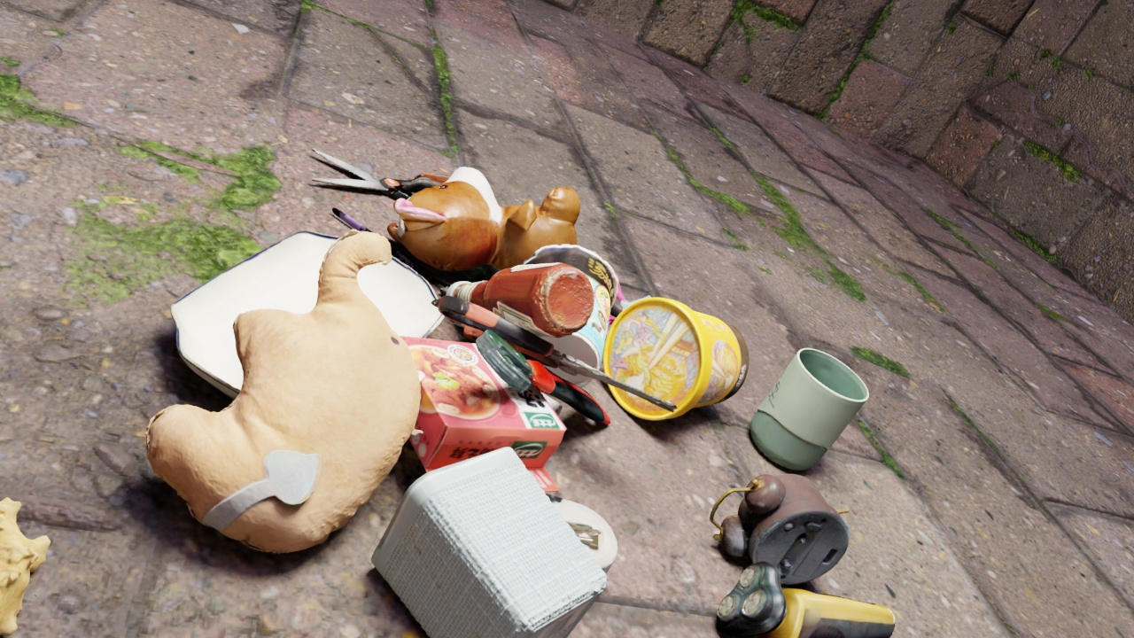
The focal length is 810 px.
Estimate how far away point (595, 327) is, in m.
0.739
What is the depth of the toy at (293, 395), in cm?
54.1
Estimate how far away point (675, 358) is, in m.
0.766
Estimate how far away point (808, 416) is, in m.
0.813
